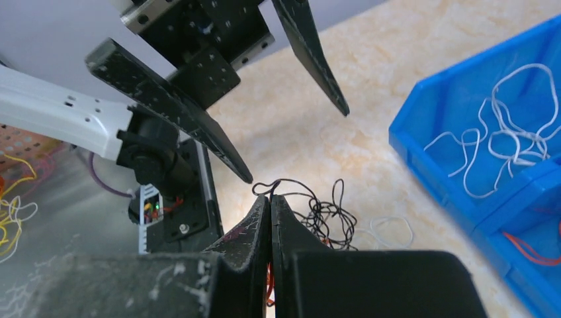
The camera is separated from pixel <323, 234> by 37.1 centimetres.
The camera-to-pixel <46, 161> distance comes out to 63.4 centimetres.
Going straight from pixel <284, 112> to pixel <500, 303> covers 39.7 centimetres.
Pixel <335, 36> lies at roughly 62.0 centimetres from the camera.
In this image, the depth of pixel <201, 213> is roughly 43.7 centimetres.
